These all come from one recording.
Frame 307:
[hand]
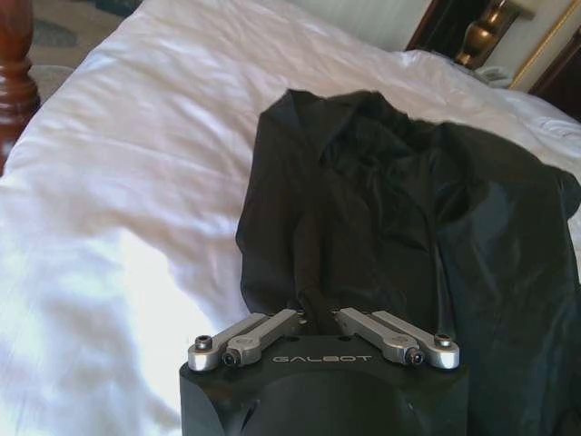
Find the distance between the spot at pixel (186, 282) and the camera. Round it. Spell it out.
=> Thirty centimetres.
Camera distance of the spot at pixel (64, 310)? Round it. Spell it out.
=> Twenty-five centimetres.
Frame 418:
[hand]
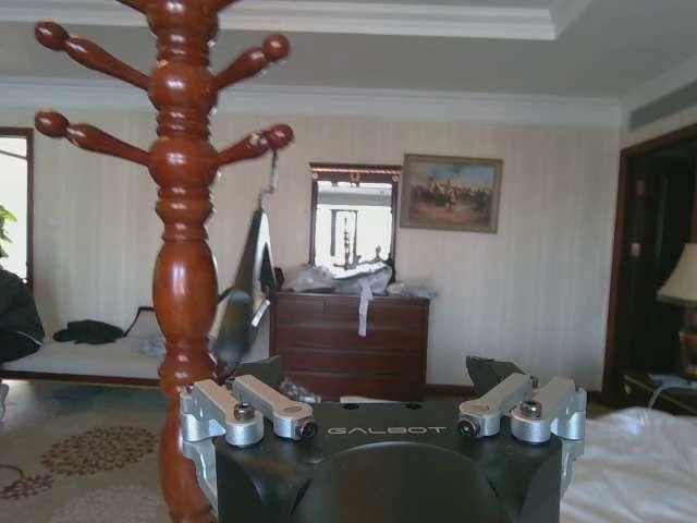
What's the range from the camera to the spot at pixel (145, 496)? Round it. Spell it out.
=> Two hundred six centimetres.
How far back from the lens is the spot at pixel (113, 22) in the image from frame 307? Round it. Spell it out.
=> Two hundred thirty-seven centimetres.
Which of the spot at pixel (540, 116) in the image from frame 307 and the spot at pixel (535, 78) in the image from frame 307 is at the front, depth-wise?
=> The spot at pixel (540, 116) in the image from frame 307.
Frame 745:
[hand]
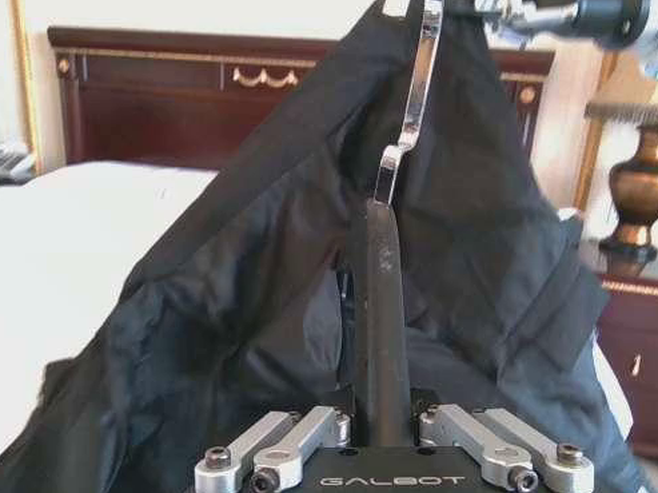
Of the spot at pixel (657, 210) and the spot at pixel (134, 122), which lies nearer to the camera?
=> The spot at pixel (657, 210).
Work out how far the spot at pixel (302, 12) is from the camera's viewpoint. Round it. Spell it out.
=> Two hundred two centimetres.
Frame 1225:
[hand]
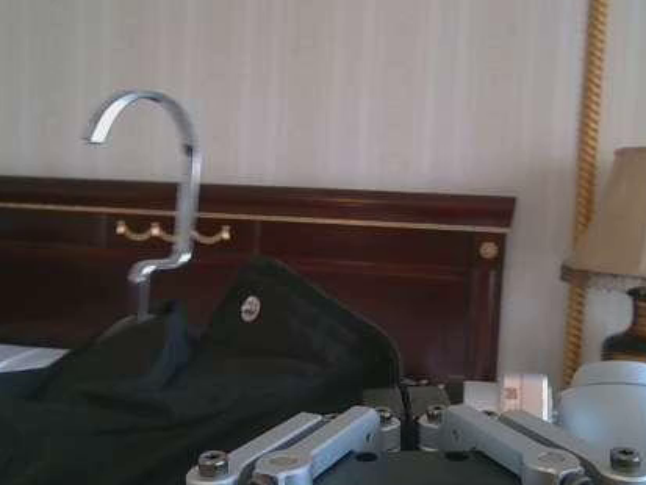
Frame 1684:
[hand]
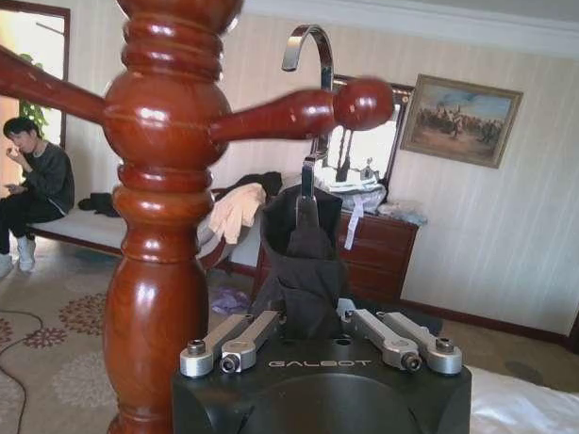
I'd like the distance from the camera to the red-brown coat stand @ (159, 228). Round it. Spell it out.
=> Twenty-six centimetres.
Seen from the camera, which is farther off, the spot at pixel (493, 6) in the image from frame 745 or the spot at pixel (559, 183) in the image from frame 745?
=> The spot at pixel (559, 183) in the image from frame 745.
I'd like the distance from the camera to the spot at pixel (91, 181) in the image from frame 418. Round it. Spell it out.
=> Three hundred sixty-five centimetres.
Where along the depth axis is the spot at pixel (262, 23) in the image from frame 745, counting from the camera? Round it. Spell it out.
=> Two hundred seven centimetres.
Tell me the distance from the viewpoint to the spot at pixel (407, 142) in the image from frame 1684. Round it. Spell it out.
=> Three hundred fourteen centimetres.
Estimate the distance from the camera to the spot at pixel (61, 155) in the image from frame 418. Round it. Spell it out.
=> Three hundred sixty-five centimetres.
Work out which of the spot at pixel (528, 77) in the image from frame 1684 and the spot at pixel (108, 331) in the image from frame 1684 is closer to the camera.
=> The spot at pixel (108, 331) in the image from frame 1684.
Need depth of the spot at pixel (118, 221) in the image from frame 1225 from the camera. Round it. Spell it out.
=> One hundred eighty-nine centimetres.
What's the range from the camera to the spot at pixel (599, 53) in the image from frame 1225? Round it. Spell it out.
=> One hundred sixty-two centimetres.
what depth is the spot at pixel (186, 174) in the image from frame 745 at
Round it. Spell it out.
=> Two hundred five centimetres.
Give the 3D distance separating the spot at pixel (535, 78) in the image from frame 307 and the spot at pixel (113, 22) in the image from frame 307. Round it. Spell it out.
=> Two hundred seventy-eight centimetres.
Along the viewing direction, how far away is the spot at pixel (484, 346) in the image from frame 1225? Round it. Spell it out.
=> One hundred sixty-eight centimetres.
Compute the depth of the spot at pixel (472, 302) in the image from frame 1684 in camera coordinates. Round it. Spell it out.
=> Three hundred thirty-three centimetres.
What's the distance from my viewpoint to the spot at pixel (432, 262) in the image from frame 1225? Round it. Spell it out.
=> One hundred seventy centimetres.
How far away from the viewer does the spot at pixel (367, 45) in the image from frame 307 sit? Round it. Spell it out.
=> One hundred sixty-five centimetres.
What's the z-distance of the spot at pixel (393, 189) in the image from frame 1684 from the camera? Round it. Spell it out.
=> Three hundred twenty-five centimetres.
